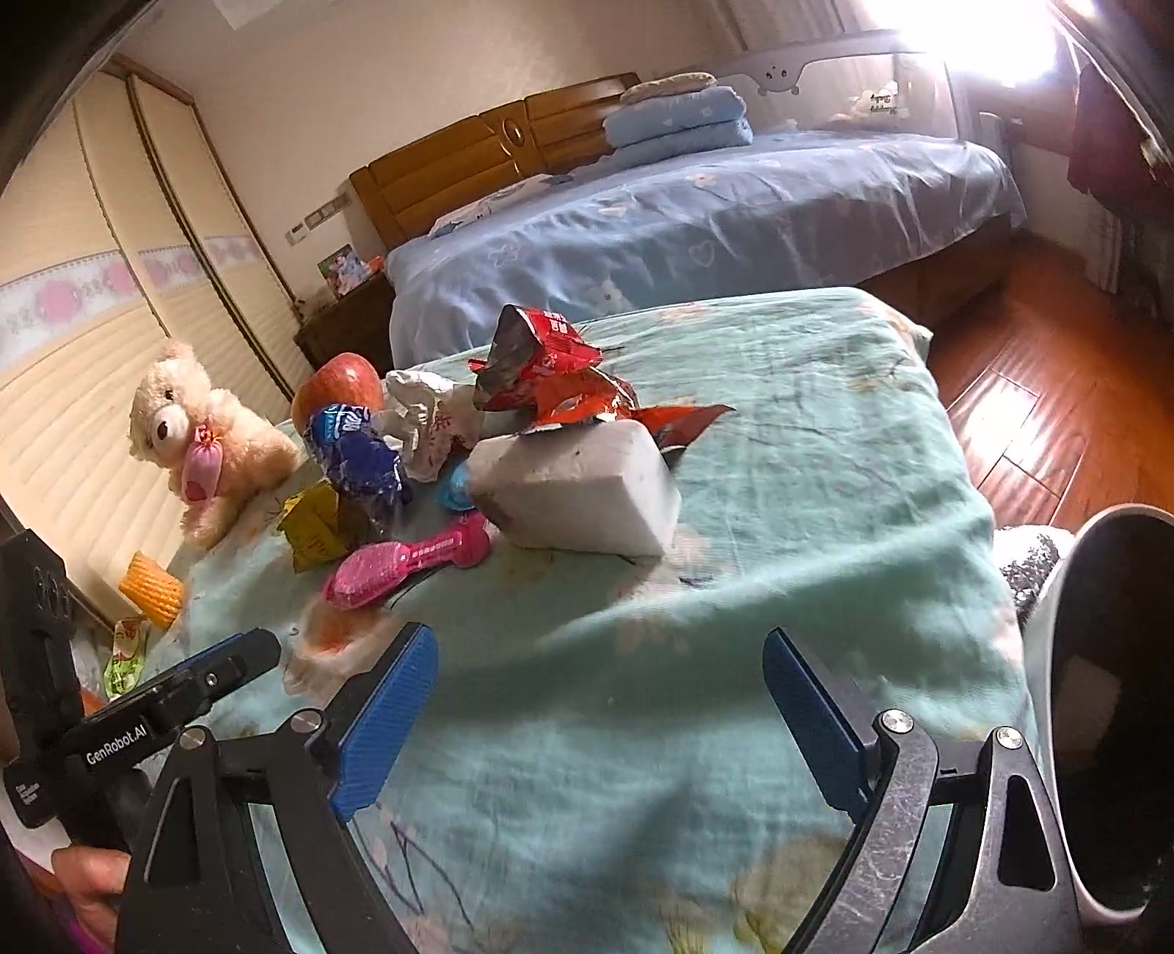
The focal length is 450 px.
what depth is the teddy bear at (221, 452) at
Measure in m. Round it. 0.35 metres
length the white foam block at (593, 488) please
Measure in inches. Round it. 3 inches
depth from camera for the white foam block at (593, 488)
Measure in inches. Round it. 6 inches
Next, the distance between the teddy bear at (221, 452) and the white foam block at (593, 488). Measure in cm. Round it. 45 centimetres
